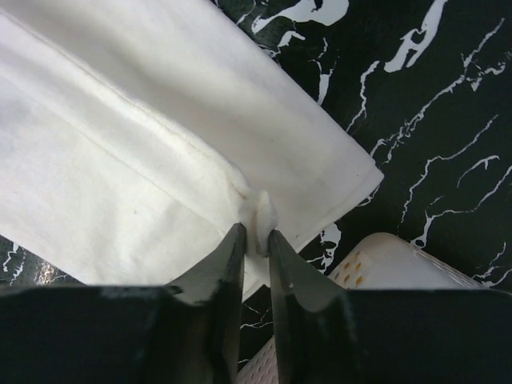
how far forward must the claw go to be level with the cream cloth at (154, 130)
5.8cm.

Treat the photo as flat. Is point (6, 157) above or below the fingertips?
Above.

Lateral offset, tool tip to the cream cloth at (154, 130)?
Left: 5.6cm.

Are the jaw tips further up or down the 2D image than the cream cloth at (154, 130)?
Down.

